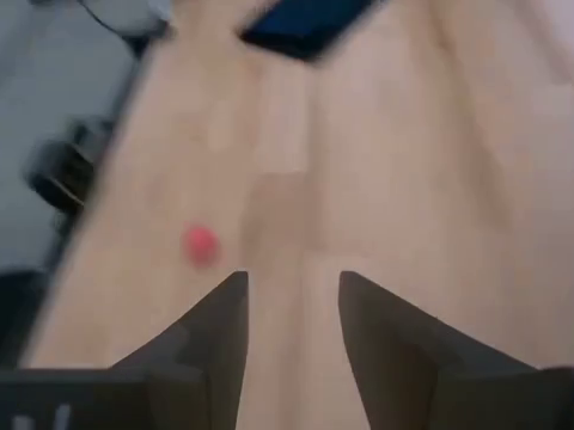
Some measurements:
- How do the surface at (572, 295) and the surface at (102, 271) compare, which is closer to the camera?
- the surface at (572, 295)
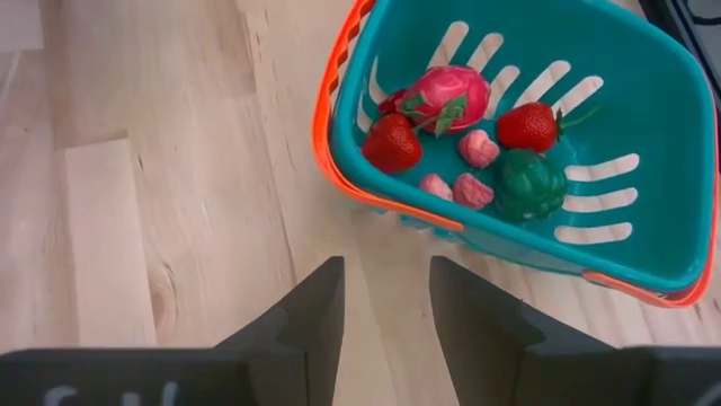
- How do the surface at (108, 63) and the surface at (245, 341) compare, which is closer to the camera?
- the surface at (245, 341)
